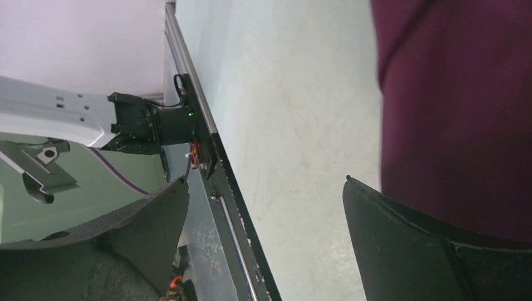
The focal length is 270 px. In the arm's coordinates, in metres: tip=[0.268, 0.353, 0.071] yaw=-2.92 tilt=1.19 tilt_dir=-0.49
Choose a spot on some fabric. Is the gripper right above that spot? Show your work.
Fabric: pixel (455, 44)
Going straight down, the gripper lands at: (347, 166)
Gap right in the picture ≈ 0.061 m
Gap up in the picture ≈ 0.068 m
Picture right, in the arm's axes = (cos(yaw), sin(yaw)) = (cos(-2.92), sin(-2.92)) = (-0.976, -0.220)
Picture up, in the arm's axes = (-sin(yaw), cos(yaw)) = (0.220, -0.976)
Move = gap right · picture right + gap up · picture up = 0.061 · (-0.976, -0.220) + 0.068 · (0.220, -0.976) = (-0.045, -0.080) m
Goal = tip + move = (0.268, 0.353) + (-0.045, -0.080) = (0.223, 0.273) m
Length of the move = √((-0.045)² + (-0.080)²) = 0.092 m
Lined up (within 0.02 m)? 0.092 ≥ 0.02, so no
